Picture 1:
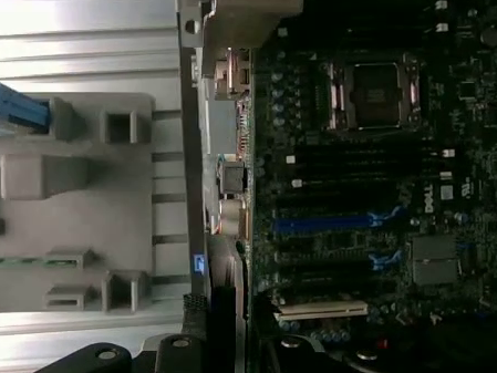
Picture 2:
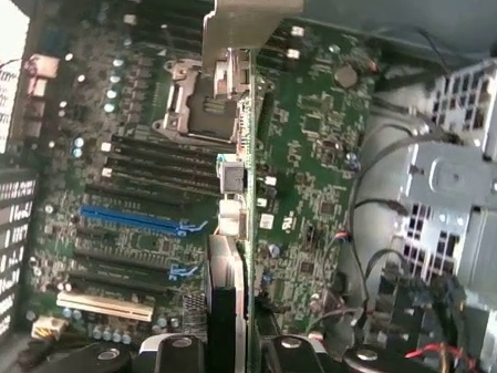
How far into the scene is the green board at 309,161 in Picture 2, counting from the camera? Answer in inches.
16.2 inches
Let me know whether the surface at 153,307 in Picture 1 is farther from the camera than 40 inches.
no
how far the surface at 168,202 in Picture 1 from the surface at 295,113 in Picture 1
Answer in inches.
5.8 inches
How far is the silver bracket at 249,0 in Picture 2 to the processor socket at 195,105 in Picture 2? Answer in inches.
11.4 inches
